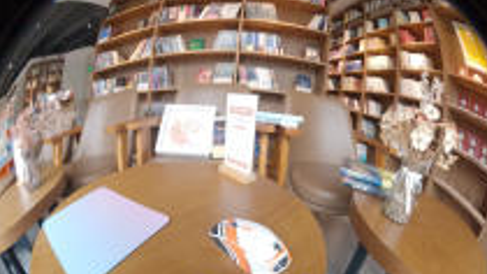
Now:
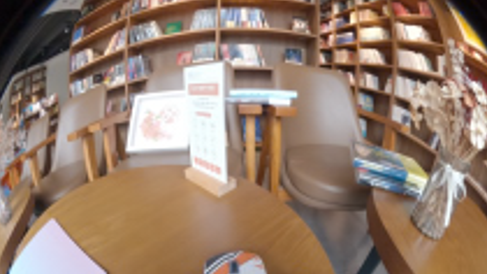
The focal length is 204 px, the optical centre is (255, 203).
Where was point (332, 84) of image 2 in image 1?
[334, 111]
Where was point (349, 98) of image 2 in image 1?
[347, 124]
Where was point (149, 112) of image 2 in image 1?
[177, 121]
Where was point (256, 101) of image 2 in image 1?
[270, 122]
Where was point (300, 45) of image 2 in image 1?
[310, 72]
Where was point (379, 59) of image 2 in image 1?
[382, 87]
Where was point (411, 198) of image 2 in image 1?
[385, 198]
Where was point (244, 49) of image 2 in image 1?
[260, 73]
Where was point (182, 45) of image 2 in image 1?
[203, 62]
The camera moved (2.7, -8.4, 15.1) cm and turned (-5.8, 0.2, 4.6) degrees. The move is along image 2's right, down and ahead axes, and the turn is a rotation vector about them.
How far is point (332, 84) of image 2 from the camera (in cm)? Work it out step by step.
Same point in image 1: (334, 111)
Lens distortion: too large to triangulate
Depth ≈ 85.1 cm
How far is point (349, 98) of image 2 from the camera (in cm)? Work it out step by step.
Same point in image 1: (347, 124)
Lens distortion: too large to triangulate
Depth ≈ 87.3 cm
